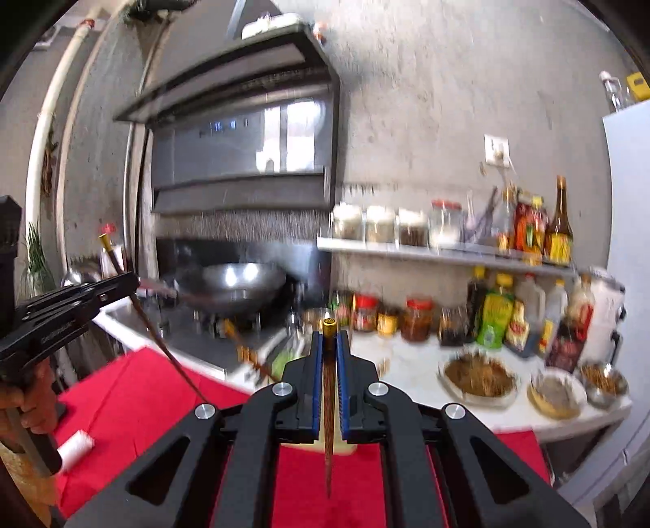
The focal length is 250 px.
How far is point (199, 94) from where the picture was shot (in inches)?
25.26

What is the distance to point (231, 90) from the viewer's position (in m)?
0.641

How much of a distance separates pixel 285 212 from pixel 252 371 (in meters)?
0.529

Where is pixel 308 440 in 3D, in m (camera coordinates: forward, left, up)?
(0.064, 0.006, -0.049)

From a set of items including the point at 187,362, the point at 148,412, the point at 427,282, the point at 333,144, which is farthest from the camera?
the point at 427,282

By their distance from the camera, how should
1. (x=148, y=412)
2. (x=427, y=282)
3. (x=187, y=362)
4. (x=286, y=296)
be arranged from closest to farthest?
(x=148, y=412), (x=187, y=362), (x=427, y=282), (x=286, y=296)

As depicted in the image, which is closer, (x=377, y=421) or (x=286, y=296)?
(x=377, y=421)

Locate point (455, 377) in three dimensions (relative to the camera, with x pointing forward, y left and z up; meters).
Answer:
(0.497, -0.297, -0.234)

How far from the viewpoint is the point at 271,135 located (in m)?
0.717

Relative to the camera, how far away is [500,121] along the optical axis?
1.775 ft

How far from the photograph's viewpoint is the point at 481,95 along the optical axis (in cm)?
53.4

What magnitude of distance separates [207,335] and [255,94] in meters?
0.814

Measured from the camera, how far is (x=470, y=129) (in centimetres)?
58.7

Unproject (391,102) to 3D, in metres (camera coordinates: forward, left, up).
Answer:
(0.638, -0.203, 0.559)

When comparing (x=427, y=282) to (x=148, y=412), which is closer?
(x=148, y=412)

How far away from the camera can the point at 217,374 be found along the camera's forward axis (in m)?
0.520

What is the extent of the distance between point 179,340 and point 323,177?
0.660 meters

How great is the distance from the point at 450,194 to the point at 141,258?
1.540m

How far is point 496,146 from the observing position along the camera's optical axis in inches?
22.44

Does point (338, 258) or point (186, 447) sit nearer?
point (186, 447)

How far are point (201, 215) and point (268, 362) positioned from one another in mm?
708

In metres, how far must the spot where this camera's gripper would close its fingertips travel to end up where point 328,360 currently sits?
0.013

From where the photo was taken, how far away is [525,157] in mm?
544

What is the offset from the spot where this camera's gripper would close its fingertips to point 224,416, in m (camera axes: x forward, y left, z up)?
(-0.061, 0.035, -0.009)

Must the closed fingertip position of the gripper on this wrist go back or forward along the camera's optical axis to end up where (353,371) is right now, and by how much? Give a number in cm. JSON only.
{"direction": "back", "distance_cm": 3.9}

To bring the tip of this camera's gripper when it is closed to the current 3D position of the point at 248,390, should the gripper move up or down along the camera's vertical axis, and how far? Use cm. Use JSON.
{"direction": "down", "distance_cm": 20.9}

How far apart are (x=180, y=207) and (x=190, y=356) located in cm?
69.3
